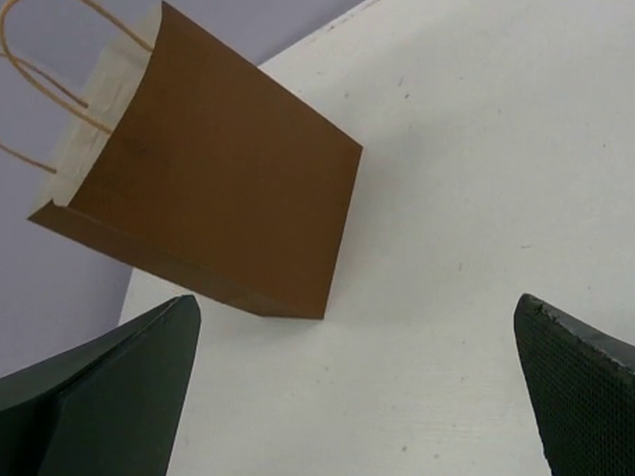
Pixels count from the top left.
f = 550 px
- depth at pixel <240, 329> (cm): 67.3
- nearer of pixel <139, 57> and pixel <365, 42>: pixel <139, 57>
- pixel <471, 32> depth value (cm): 57.9
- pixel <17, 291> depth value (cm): 86.4
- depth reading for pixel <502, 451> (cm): 39.1
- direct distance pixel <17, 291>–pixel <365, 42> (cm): 63.8
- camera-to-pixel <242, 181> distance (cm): 51.3
